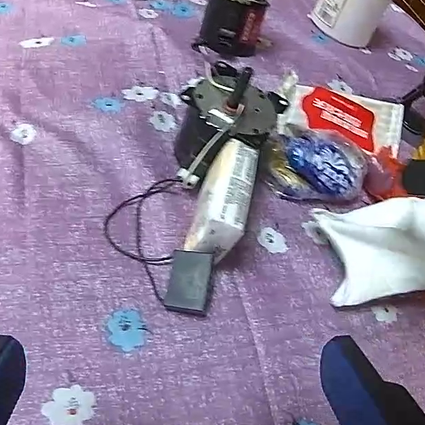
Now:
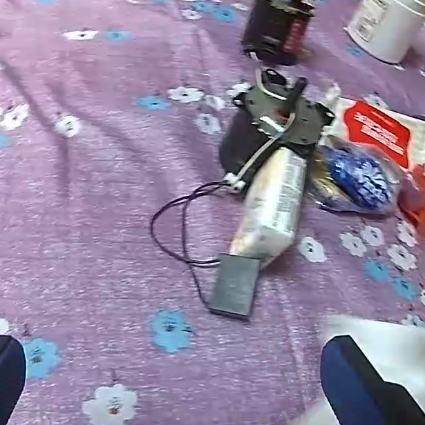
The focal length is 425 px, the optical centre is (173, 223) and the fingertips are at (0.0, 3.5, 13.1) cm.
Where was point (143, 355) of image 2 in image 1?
[99, 355]
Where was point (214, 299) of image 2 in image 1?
[169, 295]
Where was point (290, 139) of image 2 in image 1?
[239, 130]
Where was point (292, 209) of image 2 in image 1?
[241, 201]
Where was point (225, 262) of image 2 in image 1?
[180, 258]
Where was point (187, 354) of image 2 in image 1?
[143, 353]
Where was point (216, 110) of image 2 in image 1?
[171, 107]
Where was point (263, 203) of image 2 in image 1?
[213, 196]
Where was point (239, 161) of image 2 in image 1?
[191, 155]
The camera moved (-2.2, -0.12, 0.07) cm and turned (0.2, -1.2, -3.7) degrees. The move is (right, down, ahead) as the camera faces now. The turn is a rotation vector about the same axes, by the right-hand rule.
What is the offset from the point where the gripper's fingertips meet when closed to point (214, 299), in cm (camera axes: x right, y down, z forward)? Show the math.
In image 1: (169, 295)
Lens distortion: small
Corrected for the turn = (169, 295) rotated by (-0.2, 1.2, 3.7) degrees = (173, 296)
Shift in x = 173 - 214 = -41 px
Pixels from centre = 173 - 173 = 0 px
Depth = (focal length * move right - pixels from centre * move ahead) / shift = (425 * (-2.2) - 0 * 0.07) / (-41) = (-935 - 0) / (-41) = -935 / (-41) = 22.8 cm
Right of the camera = (x - centre x) * depth / focal length = (214 - 173) * 22.8 / 425 = 2.2 cm
Down from the camera = (y - centre y) * depth / focal length = (299 - 223) * 22.8 / 425 = 4.1 cm
Offset = (right, down, depth) - fingertips = (2.2, 4.1, 22.8) - (0.0, 3.5, 13.1) = (2.2, 0.6, 9.7) cm
Would the fingertips close on that exact spot? no
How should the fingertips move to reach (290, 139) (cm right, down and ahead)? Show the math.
In image 1: (239, 130)
Lens distortion: too large to triangulate
Depth by eye ≈ 24.7 cm
Right of the camera ≈ 7.0 cm
Down from the camera ≈ -5.1 cm
Offset = (right, down, depth) - fingertips = (7.0, -5.1, 24.7) - (0.0, 3.5, 13.1) = (7.0, -8.6, 11.6) cm
Would the fingertips close on that exact spot? no
